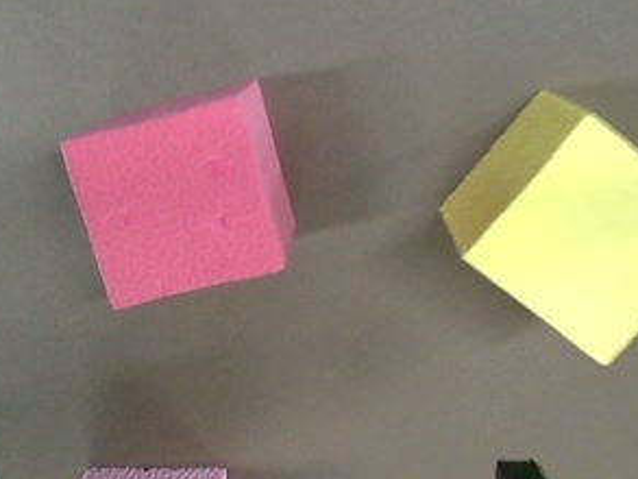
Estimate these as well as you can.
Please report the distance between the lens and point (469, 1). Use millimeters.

Estimated at 307 mm.

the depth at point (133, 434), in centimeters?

36.1 cm or so.

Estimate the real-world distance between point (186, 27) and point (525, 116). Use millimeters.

I get 131 mm.

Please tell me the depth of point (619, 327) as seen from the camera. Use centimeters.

Roughly 28.0 cm from the viewpoint.

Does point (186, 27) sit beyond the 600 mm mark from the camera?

No

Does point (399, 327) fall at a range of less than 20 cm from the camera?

No

